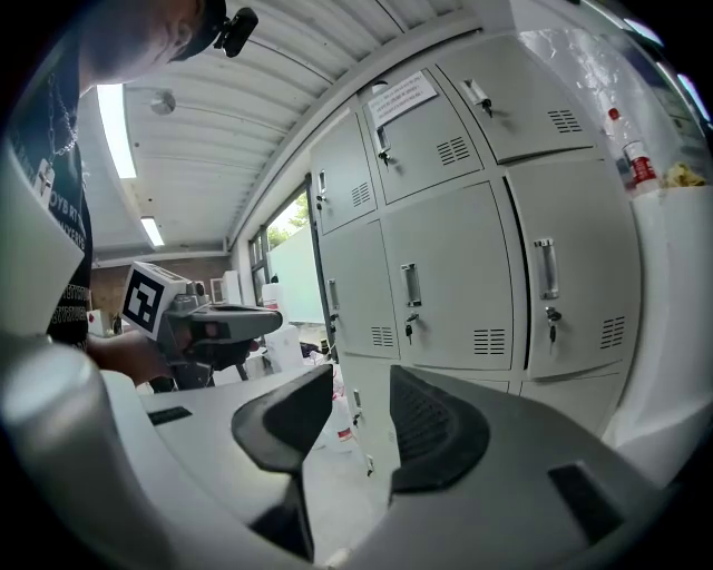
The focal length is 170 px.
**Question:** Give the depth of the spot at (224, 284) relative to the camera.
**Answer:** Around 342.2 cm.

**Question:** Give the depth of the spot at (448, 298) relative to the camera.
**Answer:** Around 36.2 cm.

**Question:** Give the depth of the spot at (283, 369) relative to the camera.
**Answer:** Around 159.1 cm.

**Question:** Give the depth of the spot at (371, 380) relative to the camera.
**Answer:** Around 55.4 cm.

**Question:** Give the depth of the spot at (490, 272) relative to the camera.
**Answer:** Around 29.7 cm.

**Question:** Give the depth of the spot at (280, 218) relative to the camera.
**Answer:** Around 258.8 cm.

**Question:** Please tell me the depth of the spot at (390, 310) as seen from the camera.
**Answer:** Around 47.3 cm.

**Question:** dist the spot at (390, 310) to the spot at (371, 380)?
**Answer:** Around 28.6 cm.

